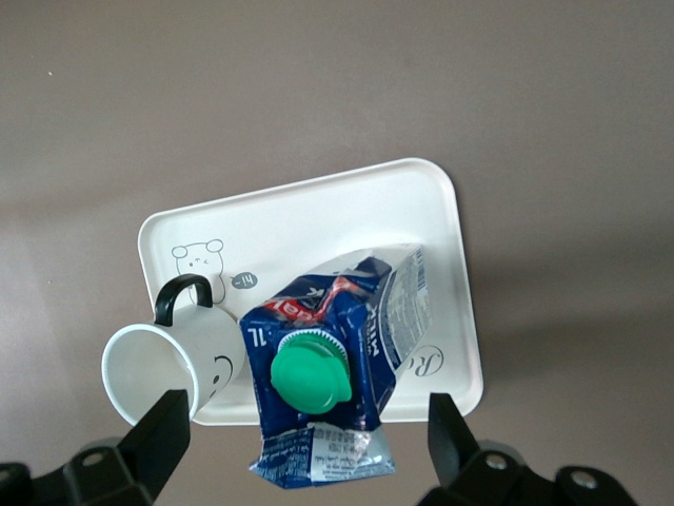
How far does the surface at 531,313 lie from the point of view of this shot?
32.1 cm from the camera.
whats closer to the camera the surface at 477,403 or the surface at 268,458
Pretty sure it's the surface at 268,458.
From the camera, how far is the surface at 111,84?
About 40.2 cm from the camera.
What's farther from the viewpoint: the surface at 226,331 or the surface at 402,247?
The surface at 226,331 is deeper.
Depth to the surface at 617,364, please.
Roughly 30.9 cm.
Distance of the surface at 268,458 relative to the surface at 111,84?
~39.7 cm
